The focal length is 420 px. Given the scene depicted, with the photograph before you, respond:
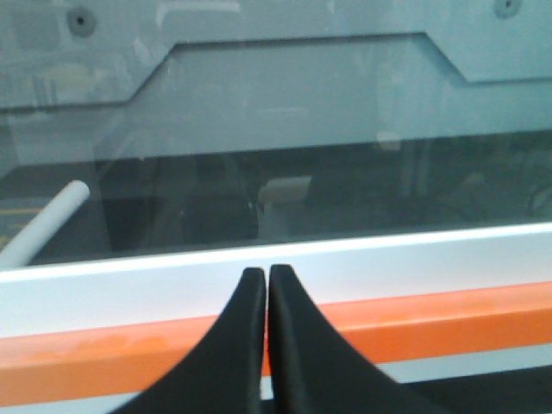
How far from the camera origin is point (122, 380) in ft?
0.703

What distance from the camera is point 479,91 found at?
3.169 ft

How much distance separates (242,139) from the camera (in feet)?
3.146

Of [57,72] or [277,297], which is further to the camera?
[57,72]

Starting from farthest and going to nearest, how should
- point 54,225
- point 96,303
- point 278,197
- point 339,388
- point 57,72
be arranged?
point 57,72, point 278,197, point 54,225, point 96,303, point 339,388

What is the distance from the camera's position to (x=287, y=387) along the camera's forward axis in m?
0.072

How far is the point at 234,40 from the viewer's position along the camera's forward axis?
860mm

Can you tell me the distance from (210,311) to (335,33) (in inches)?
30.24

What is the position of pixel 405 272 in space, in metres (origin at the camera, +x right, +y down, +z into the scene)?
(0.078, 0.047, 0.237)

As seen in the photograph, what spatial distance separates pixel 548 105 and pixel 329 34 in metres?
0.562

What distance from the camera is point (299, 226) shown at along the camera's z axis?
1.988ft

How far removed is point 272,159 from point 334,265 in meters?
0.680

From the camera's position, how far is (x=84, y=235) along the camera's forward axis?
606 mm

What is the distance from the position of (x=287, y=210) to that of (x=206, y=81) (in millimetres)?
382

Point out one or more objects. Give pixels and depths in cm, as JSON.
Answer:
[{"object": "white tube", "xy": [47, 222], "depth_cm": 57.5}]

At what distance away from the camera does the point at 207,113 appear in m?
0.925

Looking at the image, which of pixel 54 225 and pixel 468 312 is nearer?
pixel 468 312

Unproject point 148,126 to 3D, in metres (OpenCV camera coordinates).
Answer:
(-0.253, -0.134, 0.923)
